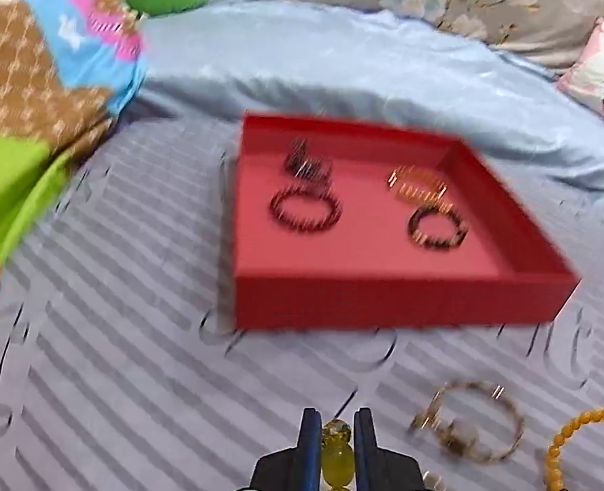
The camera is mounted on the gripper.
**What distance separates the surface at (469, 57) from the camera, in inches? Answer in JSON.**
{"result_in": 40.8}

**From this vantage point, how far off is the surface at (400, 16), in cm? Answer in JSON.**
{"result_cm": 118.8}

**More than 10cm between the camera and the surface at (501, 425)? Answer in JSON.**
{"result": true}

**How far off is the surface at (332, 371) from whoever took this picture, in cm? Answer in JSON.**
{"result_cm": 23.5}

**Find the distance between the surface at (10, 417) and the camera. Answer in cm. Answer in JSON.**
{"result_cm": 17.8}

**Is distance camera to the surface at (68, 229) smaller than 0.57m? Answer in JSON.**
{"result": true}

